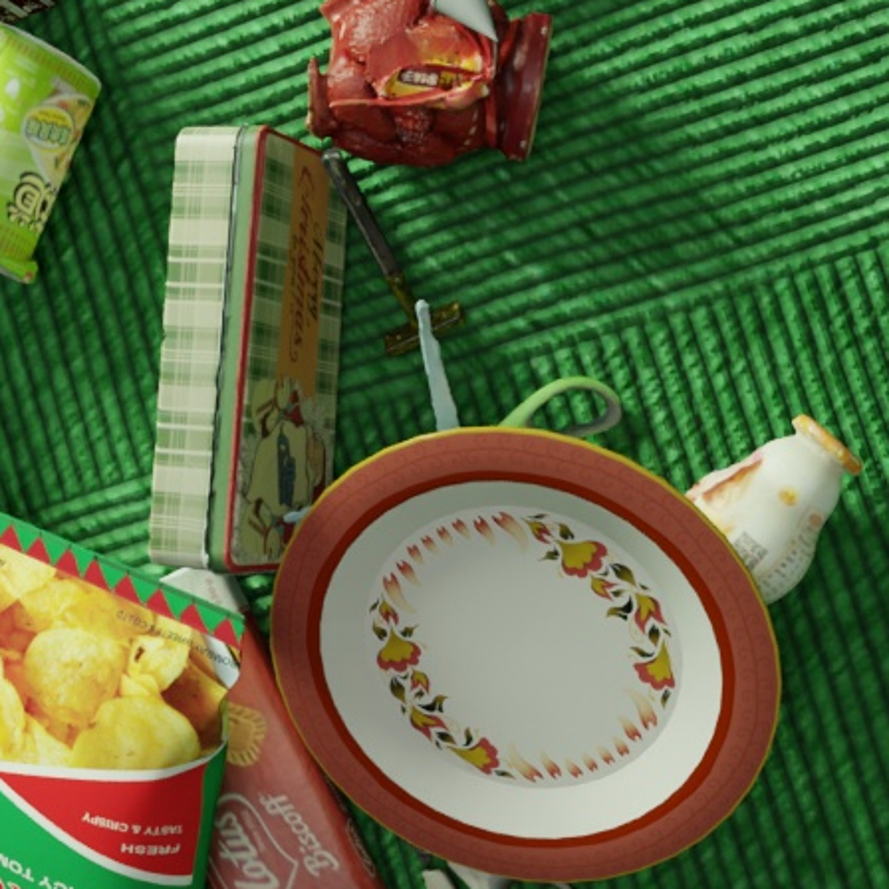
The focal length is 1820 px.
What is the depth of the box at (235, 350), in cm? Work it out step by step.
Edge pixels: (266, 128), (235, 574)
True span ≈ 21.1 cm
Span in the image = √((266 - 235)² + (574 - 128)²) = 447 px
Depth = focal length · true span / span in the image = 1820 · 21.1 / 447 = 85.9 cm
